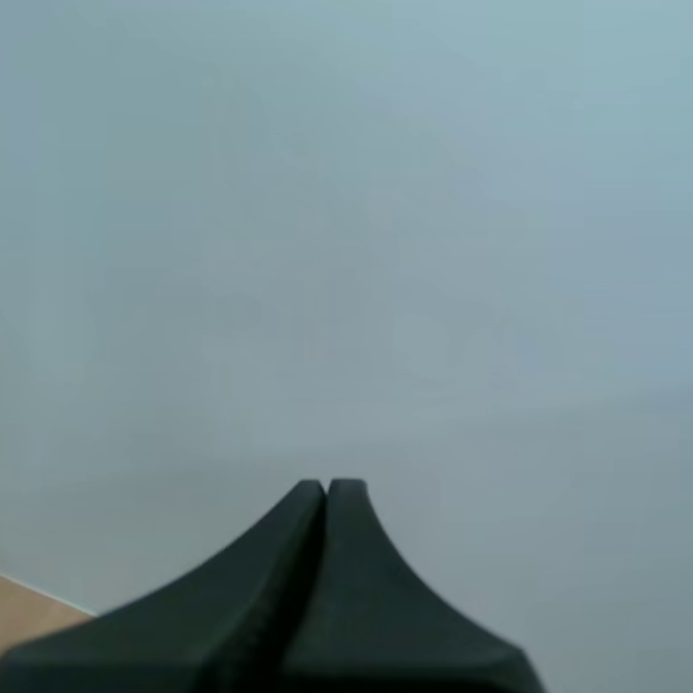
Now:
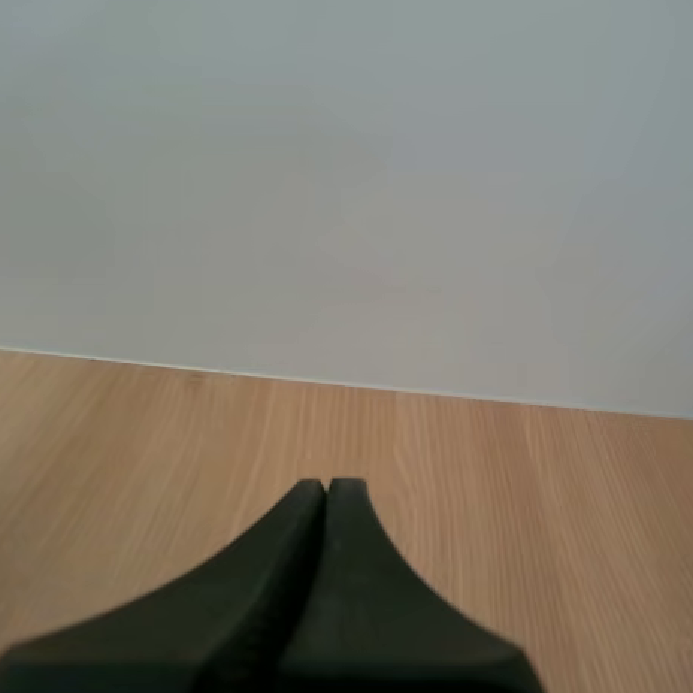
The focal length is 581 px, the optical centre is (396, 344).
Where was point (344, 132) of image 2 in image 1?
hidden
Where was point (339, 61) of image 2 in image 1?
hidden
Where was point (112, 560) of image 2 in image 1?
out of view
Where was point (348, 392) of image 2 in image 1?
out of view
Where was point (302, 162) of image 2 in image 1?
hidden
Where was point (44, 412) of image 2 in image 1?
out of view
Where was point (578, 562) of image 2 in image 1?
out of view
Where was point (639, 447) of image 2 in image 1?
out of view
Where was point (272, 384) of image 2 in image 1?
out of view
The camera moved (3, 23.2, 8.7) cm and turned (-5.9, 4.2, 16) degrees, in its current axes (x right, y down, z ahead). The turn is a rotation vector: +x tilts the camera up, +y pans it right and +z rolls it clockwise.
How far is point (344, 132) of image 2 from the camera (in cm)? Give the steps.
Match in image 1: hidden, so can't triangulate
Depth ≈ 29.0 cm
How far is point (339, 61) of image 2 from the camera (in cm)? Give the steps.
Match in image 1: hidden, so can't triangulate
Depth ≈ 27.2 cm
